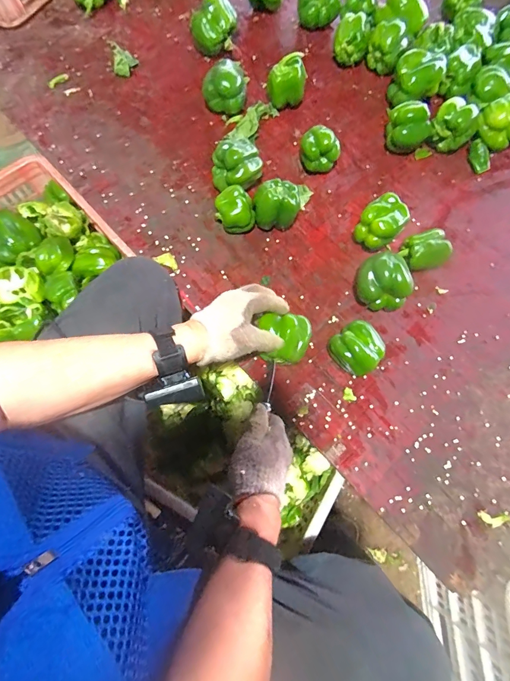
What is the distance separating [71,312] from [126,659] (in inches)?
14.81

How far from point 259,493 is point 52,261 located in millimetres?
523

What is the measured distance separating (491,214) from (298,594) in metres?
0.645

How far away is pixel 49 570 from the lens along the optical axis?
231 millimetres

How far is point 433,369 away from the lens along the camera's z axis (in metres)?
0.527

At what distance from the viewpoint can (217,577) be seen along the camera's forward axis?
0.352m

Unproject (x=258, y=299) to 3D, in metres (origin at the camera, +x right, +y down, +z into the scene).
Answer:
(0.004, -0.052, 0.453)

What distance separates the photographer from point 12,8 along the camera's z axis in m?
0.725

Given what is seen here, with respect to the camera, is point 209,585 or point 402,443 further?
point 402,443

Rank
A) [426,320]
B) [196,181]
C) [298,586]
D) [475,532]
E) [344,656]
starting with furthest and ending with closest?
[196,181] > [426,320] > [475,532] > [298,586] > [344,656]

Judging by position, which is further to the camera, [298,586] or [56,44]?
[56,44]

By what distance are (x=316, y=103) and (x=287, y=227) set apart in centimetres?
28.0

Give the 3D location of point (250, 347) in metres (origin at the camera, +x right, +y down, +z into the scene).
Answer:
(-0.005, 0.008, 0.428)

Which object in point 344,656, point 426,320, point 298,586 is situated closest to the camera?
point 344,656

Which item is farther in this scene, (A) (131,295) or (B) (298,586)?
(A) (131,295)

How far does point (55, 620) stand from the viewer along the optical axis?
0.212 metres

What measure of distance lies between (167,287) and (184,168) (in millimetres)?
265

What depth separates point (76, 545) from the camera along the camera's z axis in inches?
10.31

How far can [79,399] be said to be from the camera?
1.239 ft

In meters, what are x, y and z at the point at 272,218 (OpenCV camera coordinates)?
(0.028, -0.196, 0.573)

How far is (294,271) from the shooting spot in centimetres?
58.0

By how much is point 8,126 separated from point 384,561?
1.528 m

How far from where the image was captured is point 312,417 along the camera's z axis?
0.506 meters
